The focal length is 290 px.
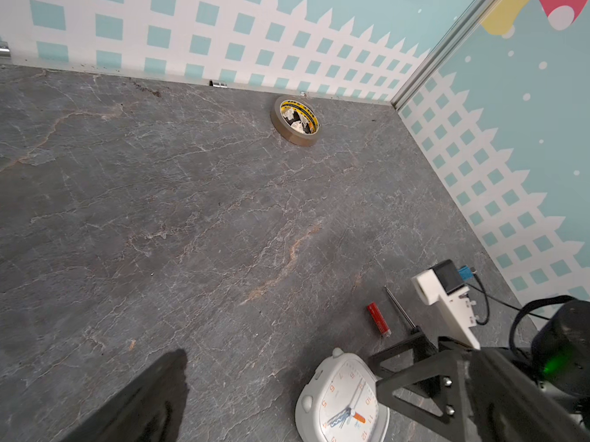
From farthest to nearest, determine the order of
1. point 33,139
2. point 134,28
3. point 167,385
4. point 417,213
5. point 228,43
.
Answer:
point 417,213
point 228,43
point 134,28
point 33,139
point 167,385

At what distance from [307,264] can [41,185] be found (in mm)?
304

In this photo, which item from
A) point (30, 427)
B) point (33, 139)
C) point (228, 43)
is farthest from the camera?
point (228, 43)

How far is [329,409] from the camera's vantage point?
303 millimetres

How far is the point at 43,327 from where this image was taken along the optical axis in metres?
0.273

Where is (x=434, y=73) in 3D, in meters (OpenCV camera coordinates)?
(0.397, -0.391, 0.775)

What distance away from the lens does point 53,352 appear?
269 millimetres

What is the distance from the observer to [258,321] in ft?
1.162

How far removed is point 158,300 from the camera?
319 mm

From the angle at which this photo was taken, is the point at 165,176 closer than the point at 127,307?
No

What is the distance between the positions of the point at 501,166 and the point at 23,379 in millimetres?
871

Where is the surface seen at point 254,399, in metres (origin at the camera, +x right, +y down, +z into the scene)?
(-0.039, 0.170, 0.316)

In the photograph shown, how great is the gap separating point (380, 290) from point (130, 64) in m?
0.503

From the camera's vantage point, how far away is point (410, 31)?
65.3 cm

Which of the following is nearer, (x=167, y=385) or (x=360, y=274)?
(x=167, y=385)

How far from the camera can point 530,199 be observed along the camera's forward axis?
640mm

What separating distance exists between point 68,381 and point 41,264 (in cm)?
10.1

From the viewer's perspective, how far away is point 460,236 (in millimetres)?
649

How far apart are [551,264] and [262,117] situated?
28.00 inches

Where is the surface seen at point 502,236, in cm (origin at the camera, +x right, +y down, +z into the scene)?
(53.0, 3.7, 70.3)

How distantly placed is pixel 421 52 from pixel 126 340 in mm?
847

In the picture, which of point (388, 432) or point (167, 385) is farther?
point (388, 432)

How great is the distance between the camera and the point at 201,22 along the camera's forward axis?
0.448 metres
